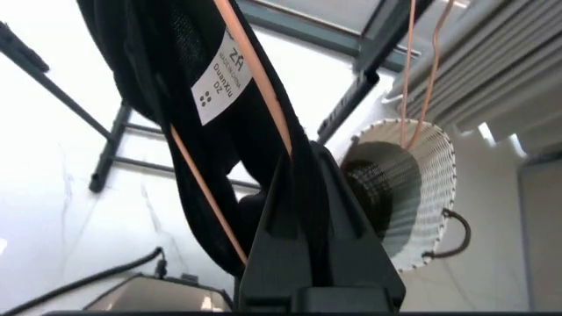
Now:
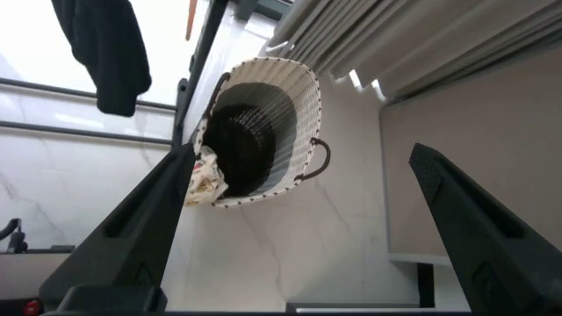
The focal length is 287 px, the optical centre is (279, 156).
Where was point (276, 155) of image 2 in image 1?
[393, 218]
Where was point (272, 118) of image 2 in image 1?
[390, 176]
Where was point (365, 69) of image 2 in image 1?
[500, 123]
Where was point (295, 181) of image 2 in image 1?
[423, 258]
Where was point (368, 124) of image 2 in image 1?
[502, 185]
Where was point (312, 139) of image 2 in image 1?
[444, 210]
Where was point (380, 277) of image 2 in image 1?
out of view
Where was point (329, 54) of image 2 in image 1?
[457, 108]
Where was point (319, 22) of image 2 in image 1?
[449, 76]
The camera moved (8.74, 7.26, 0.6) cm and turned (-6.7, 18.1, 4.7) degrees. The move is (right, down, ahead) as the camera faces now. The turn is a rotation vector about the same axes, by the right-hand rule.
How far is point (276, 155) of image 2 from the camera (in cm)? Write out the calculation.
Same point in image 1: (393, 218)
Lens distortion: small
With the camera's turn undone = (393, 218) rotated by (6.7, -18.1, -4.7) degrees = (299, 175)
Shift in x = 299 - 276 = 23 px
Pixels from centre = 299 - 279 = 20 px
Depth = (focal length · move right - pixels from centre · move ahead) / shift = (287 · 8.74 - 20 · 0.6) / 23 = (2508.38 - 12) / 23 = 2496.38 / 23 = 108.5 cm
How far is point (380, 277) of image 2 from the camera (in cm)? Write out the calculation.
Same point in image 1: out of view, so can't triangulate
Estimated depth ≈ 137.9 cm
